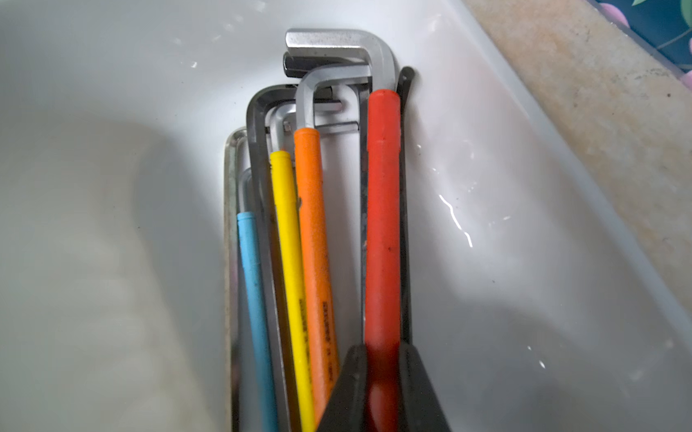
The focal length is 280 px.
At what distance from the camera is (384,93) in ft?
0.32

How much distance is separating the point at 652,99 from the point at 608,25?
56mm

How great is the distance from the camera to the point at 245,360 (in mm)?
119

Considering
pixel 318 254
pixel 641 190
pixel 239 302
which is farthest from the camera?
pixel 641 190

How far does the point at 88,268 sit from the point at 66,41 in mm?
69

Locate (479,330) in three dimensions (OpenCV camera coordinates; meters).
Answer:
(0.059, 0.047, 0.118)

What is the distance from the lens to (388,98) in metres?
0.10

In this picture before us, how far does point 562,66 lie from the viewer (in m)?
0.16

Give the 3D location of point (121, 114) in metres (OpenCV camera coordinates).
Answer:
(-0.088, -0.038, 0.116)

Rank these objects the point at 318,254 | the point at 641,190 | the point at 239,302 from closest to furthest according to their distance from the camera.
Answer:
1. the point at 318,254
2. the point at 239,302
3. the point at 641,190

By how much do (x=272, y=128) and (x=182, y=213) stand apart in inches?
2.08

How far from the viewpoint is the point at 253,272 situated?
0.11 m

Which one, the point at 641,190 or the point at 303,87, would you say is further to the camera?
the point at 641,190

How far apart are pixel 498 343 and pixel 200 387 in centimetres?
12.4

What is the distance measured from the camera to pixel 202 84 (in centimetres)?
12.9

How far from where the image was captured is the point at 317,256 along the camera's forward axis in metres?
0.10

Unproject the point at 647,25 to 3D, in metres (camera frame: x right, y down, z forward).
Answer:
(0.202, -0.119, 0.162)

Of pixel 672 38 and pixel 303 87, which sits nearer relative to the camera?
pixel 303 87

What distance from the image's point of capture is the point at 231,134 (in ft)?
0.42

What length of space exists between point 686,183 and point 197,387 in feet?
0.89

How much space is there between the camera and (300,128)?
0.11 m

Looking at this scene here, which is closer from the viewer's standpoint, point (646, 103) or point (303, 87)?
point (303, 87)

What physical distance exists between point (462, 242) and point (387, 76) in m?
0.07
